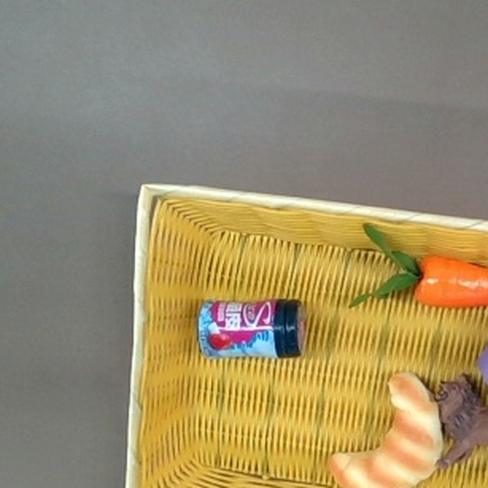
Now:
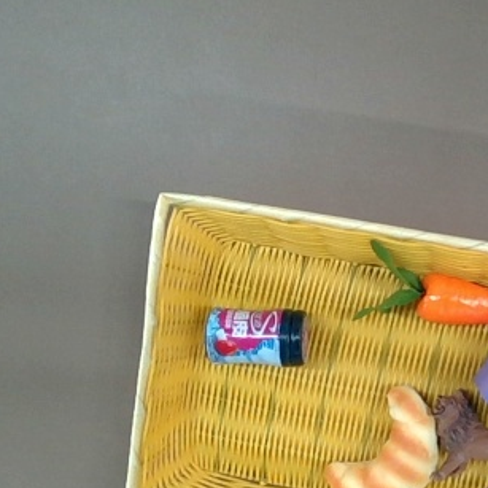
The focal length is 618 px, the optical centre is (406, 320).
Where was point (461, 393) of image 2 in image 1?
[464, 378]
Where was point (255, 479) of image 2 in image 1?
[257, 473]
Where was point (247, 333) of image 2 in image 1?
[240, 325]
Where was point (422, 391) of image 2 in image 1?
[423, 377]
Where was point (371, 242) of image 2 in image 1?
[364, 226]
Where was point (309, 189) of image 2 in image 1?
[297, 174]
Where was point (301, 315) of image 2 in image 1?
[295, 305]
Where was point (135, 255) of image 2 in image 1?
[123, 249]
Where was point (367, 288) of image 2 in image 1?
[363, 274]
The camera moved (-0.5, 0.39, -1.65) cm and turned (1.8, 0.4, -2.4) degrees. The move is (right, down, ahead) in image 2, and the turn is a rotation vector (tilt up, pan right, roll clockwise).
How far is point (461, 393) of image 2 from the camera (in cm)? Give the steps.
Same point in image 1: (464, 378)
Lens distortion: small
Corrected for the turn = (464, 378) rotated by (-1.8, -0.4, 2.4) degrees = (457, 400)
Disparity in y = 400 - 393 = 7 px, too small to triangulate
Depth ≈ 53.6 cm
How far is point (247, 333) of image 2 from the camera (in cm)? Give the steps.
Same point in image 1: (240, 325)
Lens distortion: small
Corrected for the turn = (240, 325) rotated by (-1.8, -0.4, 2.4) degrees = (235, 337)
Disparity in x = 235 - 247 = -12 px
Pixels from centre = 235 - 406 = -171 px
Depth = (focal length · move right - pixels from centre · move ahead) / disparity = (618 · (-0.5) - (-171) · (-1.65)) / (-12) = (-309 - 282.15) / (-12) = -591.15 / (-12) = 49.3 cm
